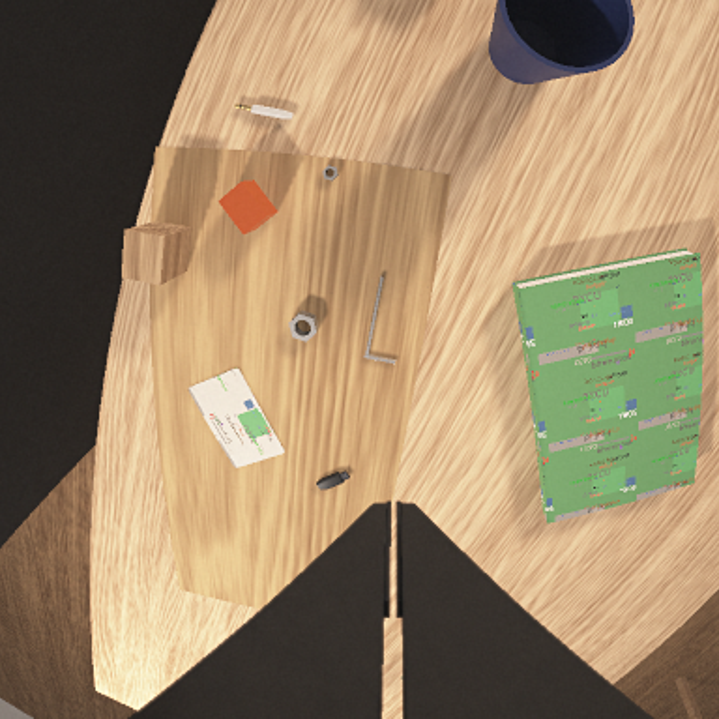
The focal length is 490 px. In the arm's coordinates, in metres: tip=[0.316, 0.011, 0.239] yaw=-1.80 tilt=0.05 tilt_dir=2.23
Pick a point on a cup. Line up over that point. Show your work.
Cup: pixel (558, 38)
Spot straight below the gripper: (405, 261)
Error right in the image ≈ 0.104 m
Error up in the image ≈ 0.166 m
Image right, in the arm's axes = (cos(yaw), sin(yaw)) = (cos(-1.80), sin(-1.80)) = (-0.227, -0.974)
Image up, in the arm's axes = (-sin(yaw), cos(yaw)) = (0.974, -0.227)
Move = error right × image right + error up × image up = 0.104 × (-0.227, -0.974) + 0.166 × (0.974, -0.227) = (0.138, -0.139) m
Goal = tip + move = (0.316, 0.011) + (0.138, -0.139) = (0.454, -0.128) m
Distance to move = √(0.138² + (-0.139)²) = 0.196 m
Lined up before moving (within 0.02 m)? 0.196 ≥ 0.02, so no
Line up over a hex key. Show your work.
Hex key: pixel (373, 322)
Spot straight below the gripper: (405, 261)
Error right in the image ≈ -0.023 m
Error up in the image ≈ -0.045 m
Image right, in the arm's axes = (cos(yaw), sin(yaw)) = (cos(-1.80), sin(-1.80)) = (-0.227, -0.974)
Image up, in the arm's axes = (-sin(yaw), cos(yaw)) = (0.974, -0.227)
Move = error right × image right + error up × image up = -0.023 × (-0.227, -0.974) + (-0.045) × (0.974, -0.227) = (-0.039, 0.033) m
Goal = tip + move = (0.316, 0.011) + (-0.039, 0.033) = (0.277, 0.044) m
Distance to move = √((-0.039)² + 0.033²) = 0.051 m
Lined up before moving (within 0.02 m)? 0.051 ≥ 0.02, so no
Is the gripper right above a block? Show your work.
Block: pixel (248, 206)
Spot straight below the gripper: (405, 261)
Error right in the image ≈ -0.106 m
Error up in the image ≈ 0.045 m
Image right, in the arm's axes = (cos(yaw), sin(yaw)) = (cos(-1.80), sin(-1.80)) = (-0.227, -0.974)
Image up, in the arm's axes = (-sin(yaw), cos(yaw)) = (0.974, -0.227)
Move = error right × image right + error up × image up = -0.106 × (-0.227, -0.974) + 0.045 × (0.974, -0.227) = (0.068, 0.093) m
Goal = tip + move = (0.316, 0.011) + (0.068, 0.093) = (0.384, 0.104) m
Distance to move = √(0.068² + 0.093²) = 0.115 m
Lined up (within 0.02 m)? 0.115 ≥ 0.02, so no
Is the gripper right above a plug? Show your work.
Plug: pixel (266, 111)
Spot straight below the gripper: (405, 261)
Error right in the image ≈ -0.097 m
Error up in the image ≈ 0.112 m
Image right, in the arm's axes = (cos(yaw), sin(yaw)) = (cos(-1.80), sin(-1.80)) = (-0.227, -0.974)
Image up, in the arm's axes = (-sin(yaw), cos(yaw)) = (0.974, -0.227)
Move = error right × image right + error up × image up = -0.097 × (-0.227, -0.974) + 0.112 × (0.974, -0.227) = (0.131, 0.069) m
Goal = tip + move = (0.316, 0.011) + (0.131, 0.069) = (0.447, 0.080) m
Distance to move = √(0.131² + 0.069²) = 0.148 m
Lined up (within 0.02 m)? 0.148 ≥ 0.02, so no
